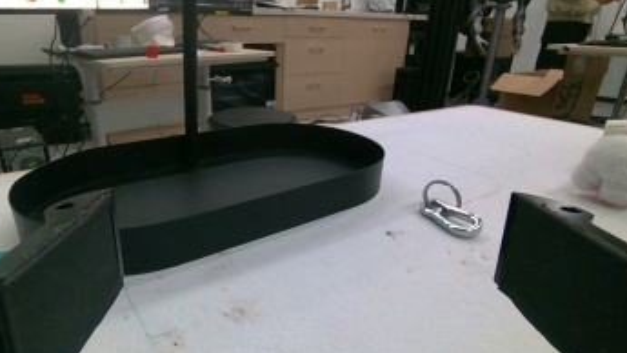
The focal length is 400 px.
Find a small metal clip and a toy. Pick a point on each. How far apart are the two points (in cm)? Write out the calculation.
Small metal clip: pixel (457, 221), depth ≈ 27.9 cm
Toy: pixel (613, 173), depth ≈ 30.2 cm
Gap across the image ≈ 13.7 cm
Depth gap = 30.2 − 27.9 = 2.3 cm
Distance = √(gap across the image² + depth gap²) = √(13.7² + 2.3²) = 13.9 cm
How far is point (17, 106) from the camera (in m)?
2.31
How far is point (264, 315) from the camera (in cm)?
19.2
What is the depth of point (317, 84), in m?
3.10
